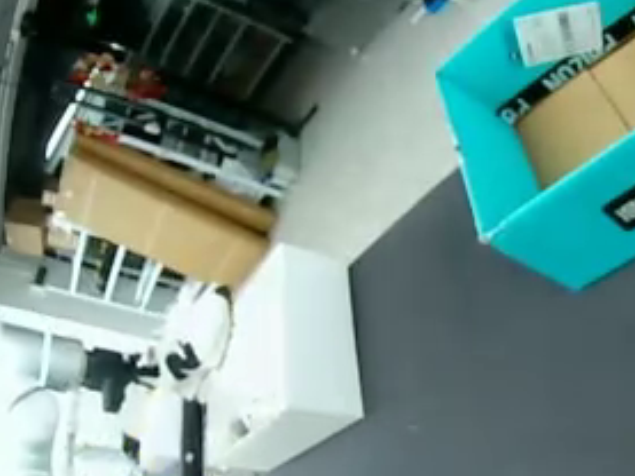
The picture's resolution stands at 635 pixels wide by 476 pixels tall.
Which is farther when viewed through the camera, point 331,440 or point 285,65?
point 285,65

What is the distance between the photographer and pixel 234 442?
31.94 inches

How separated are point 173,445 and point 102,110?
247.7 cm

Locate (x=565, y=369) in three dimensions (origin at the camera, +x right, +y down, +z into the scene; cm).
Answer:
(25.5, 13.2, 44.3)

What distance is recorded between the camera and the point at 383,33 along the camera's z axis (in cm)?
337.5

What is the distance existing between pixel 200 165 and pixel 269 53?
5.474 feet

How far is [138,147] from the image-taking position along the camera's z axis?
3.488 m

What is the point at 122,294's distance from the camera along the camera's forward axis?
537.6cm

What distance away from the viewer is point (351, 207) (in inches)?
108.76

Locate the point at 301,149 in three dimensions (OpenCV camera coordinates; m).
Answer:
(-0.147, -0.709, 3.880)

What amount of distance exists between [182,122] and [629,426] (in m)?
3.755

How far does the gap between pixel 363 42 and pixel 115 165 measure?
2.042 metres

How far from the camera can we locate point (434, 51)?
2.620m

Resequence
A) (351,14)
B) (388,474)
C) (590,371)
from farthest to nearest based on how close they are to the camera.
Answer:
(351,14)
(388,474)
(590,371)

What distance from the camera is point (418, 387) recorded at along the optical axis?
63.8cm

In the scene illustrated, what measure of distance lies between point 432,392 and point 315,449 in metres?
0.323

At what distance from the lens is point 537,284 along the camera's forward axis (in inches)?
20.34

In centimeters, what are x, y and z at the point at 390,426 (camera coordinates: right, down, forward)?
(10.1, 27.3, 66.0)

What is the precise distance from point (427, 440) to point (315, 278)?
363 millimetres

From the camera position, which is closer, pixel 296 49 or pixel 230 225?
pixel 230 225

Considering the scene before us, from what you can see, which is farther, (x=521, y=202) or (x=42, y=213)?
(x=42, y=213)

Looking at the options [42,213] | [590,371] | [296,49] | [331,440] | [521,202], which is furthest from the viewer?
[296,49]

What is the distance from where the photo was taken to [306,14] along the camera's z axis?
3522 millimetres
